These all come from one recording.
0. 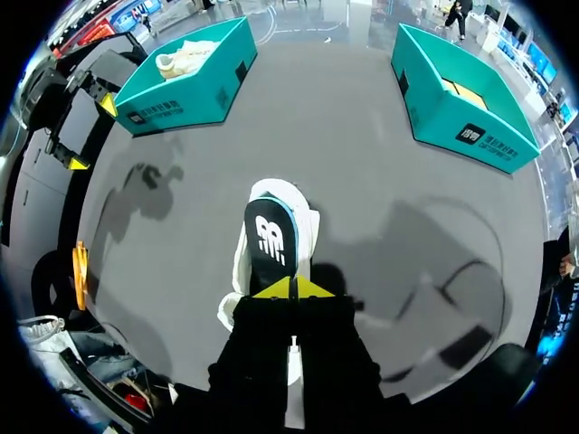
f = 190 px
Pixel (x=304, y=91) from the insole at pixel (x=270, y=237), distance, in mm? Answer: approximately 334 millimeters
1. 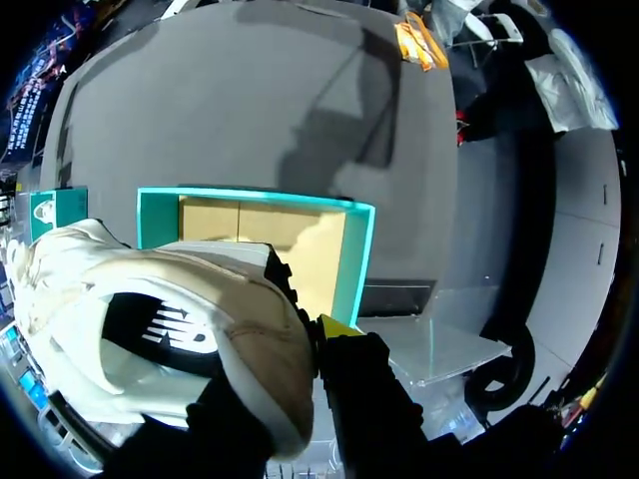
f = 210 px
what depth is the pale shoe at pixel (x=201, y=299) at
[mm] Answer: approximately 78 millimeters
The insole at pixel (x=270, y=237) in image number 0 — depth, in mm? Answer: approximately 199 millimeters
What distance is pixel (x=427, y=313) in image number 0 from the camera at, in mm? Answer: approximately 225 millimeters
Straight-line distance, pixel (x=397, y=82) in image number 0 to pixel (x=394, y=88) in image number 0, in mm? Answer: approximately 32 millimeters
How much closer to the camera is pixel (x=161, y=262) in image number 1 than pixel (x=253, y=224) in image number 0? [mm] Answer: 114 millimeters
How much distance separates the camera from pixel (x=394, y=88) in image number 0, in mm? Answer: approximately 345 millimeters
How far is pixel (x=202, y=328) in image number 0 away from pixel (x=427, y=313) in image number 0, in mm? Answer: approximately 388 millimeters
